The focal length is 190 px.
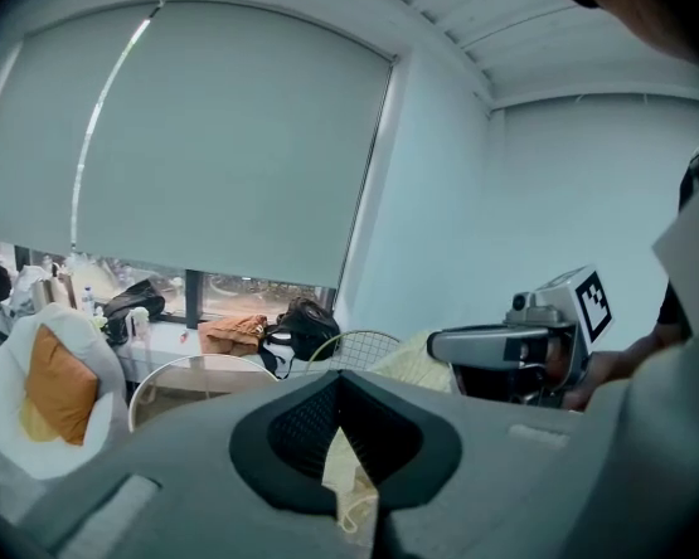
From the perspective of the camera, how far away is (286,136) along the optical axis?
0.865 metres

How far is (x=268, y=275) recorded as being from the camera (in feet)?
3.434

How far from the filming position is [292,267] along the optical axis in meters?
1.096

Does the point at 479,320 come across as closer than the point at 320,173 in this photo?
No

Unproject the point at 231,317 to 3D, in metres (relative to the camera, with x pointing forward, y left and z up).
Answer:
(1.038, 0.723, -0.238)

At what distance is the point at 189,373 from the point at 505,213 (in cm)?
230.2

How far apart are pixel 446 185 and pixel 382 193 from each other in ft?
1.866

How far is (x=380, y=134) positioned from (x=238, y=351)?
157.4 centimetres

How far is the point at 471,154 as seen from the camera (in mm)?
1233

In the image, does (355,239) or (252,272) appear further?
(355,239)

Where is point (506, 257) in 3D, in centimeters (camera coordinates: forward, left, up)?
(122.8, -120.6, 16.6)

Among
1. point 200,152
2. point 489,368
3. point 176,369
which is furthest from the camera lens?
point 200,152

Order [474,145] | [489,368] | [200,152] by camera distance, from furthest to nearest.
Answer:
[474,145] > [200,152] > [489,368]

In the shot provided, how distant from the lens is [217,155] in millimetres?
746

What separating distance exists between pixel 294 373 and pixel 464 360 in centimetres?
111.4

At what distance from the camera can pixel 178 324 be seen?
0.921 m

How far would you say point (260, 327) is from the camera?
41.12 inches

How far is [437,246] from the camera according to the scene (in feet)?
4.221

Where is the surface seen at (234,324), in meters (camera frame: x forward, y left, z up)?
(0.977, 0.657, -0.260)

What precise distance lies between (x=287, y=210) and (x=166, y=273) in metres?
0.962

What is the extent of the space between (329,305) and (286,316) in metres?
0.398

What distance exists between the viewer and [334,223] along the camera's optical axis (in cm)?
113.1

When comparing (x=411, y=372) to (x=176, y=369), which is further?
(x=176, y=369)
